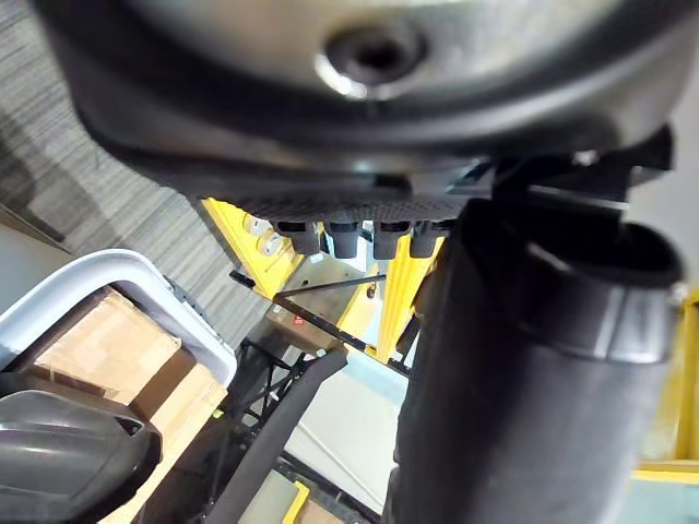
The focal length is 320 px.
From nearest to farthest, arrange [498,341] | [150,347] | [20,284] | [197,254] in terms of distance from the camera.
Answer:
[498,341], [20,284], [150,347], [197,254]

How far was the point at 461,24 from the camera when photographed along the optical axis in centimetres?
3.7

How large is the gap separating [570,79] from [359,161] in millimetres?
27

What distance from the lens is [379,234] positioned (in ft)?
0.446

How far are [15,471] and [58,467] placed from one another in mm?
44

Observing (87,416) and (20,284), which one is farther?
(87,416)

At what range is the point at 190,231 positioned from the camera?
1135 millimetres

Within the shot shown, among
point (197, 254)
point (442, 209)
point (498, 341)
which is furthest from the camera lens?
point (197, 254)

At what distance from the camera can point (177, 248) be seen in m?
1.119

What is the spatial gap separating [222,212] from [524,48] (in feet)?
3.151

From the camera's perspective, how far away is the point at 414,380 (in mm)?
65

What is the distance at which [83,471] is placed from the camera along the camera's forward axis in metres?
0.366

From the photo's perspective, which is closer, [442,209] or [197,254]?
[442,209]

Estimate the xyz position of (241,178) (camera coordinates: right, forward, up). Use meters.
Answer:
(-0.019, 0.052, 0.017)

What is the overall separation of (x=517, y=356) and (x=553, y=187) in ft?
0.082

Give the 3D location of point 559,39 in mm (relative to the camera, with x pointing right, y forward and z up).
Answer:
(22, 37, 28)

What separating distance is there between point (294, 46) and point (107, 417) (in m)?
0.463

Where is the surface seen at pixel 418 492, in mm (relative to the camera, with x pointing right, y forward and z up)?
(9, 57, -35)

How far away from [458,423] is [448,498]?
0.045 ft

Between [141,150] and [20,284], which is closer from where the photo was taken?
[141,150]

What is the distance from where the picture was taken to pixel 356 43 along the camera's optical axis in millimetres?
38

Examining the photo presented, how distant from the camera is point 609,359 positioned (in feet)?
0.130

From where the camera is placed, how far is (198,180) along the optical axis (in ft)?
0.174
